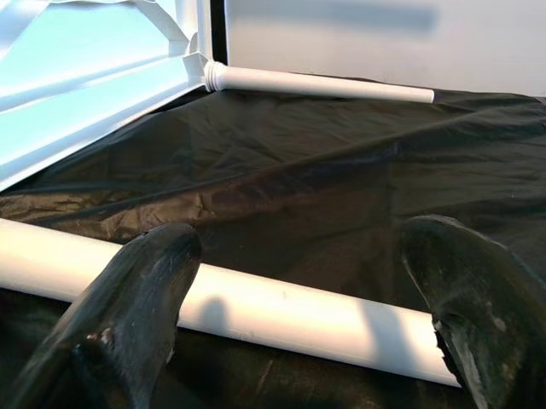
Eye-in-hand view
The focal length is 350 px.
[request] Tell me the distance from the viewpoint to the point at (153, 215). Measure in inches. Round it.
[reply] about 10 in
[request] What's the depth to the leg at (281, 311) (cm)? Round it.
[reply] about 15 cm
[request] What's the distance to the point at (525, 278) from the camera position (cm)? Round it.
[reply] about 6 cm
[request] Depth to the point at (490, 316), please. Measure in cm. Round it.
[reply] about 6 cm
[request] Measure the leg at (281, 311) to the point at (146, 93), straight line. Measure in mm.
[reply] about 360 mm
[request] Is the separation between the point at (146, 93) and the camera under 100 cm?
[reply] yes
